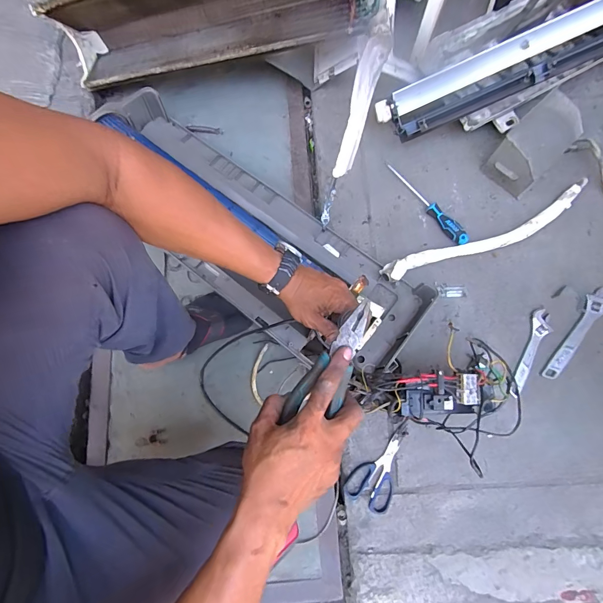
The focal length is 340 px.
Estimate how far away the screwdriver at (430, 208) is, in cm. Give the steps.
Edges: (387, 164), (466, 243)
Physical size parallel to the image plane ≈ 25.2 cm
Size in the image = √((466 - 387)² + (243 - 164)²) = 112 px
Depth = focal length · physical size / size in the image = 340 · 25.2 / 112 = 76.5 cm
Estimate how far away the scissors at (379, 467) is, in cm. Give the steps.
Edges: (403, 419), (380, 514)
Physical size parallel to the image plane ≈ 19.3 cm
Size in the image = √((403 - 380)² + (514 - 419)²) = 98 px
Depth = focal length · physical size / size in the image = 340 · 19.3 / 98 = 67.0 cm
